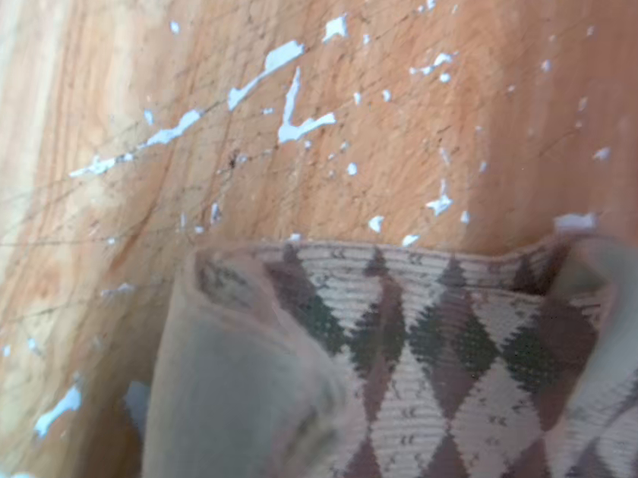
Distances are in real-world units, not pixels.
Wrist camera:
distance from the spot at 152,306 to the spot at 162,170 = 2.7cm
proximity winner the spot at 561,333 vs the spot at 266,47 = The spot at 266,47
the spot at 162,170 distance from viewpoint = 10.1cm
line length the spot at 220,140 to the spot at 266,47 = 2.3cm
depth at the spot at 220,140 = 10.9cm
